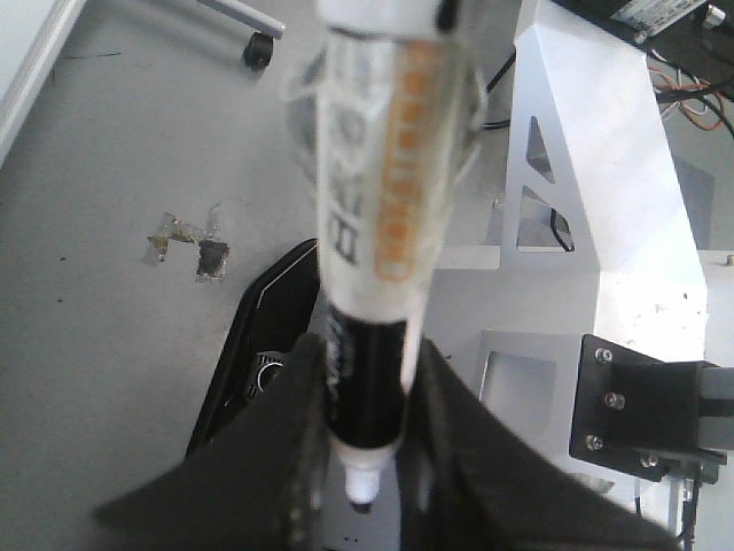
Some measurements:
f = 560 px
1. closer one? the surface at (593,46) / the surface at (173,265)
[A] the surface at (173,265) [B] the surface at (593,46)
[B]
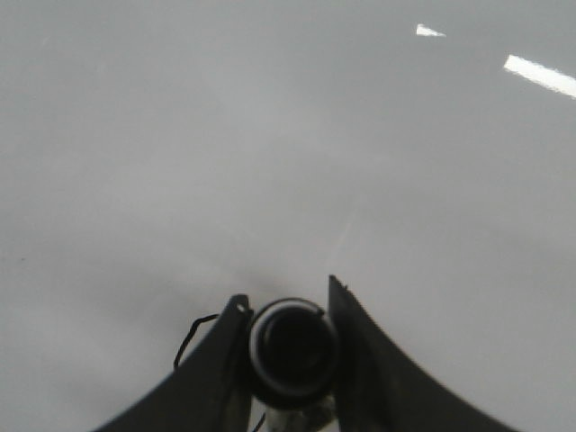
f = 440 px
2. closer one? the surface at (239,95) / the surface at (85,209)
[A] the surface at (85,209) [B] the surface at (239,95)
[B]
